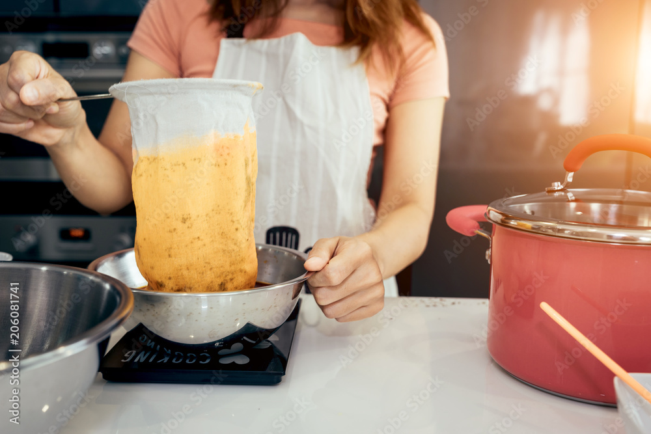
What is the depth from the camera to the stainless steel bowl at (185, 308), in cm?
44.9
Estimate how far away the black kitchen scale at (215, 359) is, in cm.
47.6
